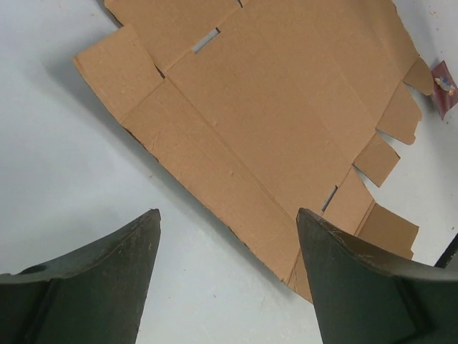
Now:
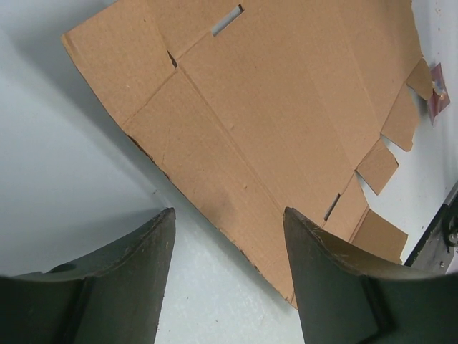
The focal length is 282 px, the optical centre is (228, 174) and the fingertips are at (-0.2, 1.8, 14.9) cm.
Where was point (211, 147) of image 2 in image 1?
[197, 139]
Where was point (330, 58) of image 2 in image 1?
[310, 63]
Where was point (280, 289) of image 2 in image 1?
[275, 270]
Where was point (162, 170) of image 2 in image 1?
[152, 154]
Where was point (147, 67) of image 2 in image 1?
[138, 78]
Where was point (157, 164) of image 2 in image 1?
[148, 149]
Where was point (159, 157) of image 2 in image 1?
[150, 144]
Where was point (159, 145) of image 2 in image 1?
[149, 135]
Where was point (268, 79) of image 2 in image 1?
[247, 84]
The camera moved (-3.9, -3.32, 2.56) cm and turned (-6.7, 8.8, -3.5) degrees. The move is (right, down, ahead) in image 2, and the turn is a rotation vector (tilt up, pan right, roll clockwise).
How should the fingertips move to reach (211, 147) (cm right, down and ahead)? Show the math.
Match in image 1: (197, 139)
Lens distortion: small
With the camera's turn undone = (197, 139) rotated by (6.7, -8.8, 3.5) degrees = (154, 100)
Shift in x = 154 - 211 = -57 px
Pixels from centre = 154 - 228 = -74 px
Depth = (focal length * move right - pixels from centre * move ahead) / shift = (282 * (-3.9) - (-74) * 2.56) / (-57) = (-1099.8 - (-189.44)) / (-57) = -910.36 / (-57) = 16.0 cm
Right of the camera = (x - centre x) * depth / focal length = (211 - 228) * 16.0 / 282 = -1.0 cm
Down from the camera = (y - centre y) * depth / focal length = (147 - 174) * 16.0 / 282 = -1.5 cm
Offset = (right, down, depth) - fingertips = (-1.0, -1.5, 16.0) - (-0.2, 1.8, 14.9) = (-0.8, -3.3, 1.1) cm
If I closed now, would that point be between the fingertips? no
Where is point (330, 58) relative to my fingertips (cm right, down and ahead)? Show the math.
Match in image 1: (310, 63)
Lens distortion: small
With the camera's turn undone = (310, 63) rotated by (6.7, -8.8, 3.5) degrees = (275, 32)
Shift in x = 275 - 330 = -55 px
Pixels from centre = 275 - 228 = 47 px
Depth = (focal length * move right - pixels from centre * move ahead) / shift = (282 * (-3.9) - 47 * 2.56) / (-55) = (-1099.8 - 120.32) / (-55) = -1220.12 / (-55) = 22.2 cm
Right of the camera: about 8.2 cm
Down from the camera: about -9.2 cm
Offset = (right, down, depth) - fingertips = (8.2, -9.2, 22.2) - (-0.2, 1.8, 14.9) = (8.4, -11.0, 7.3) cm
If I closed now, would that point be between the fingertips? no
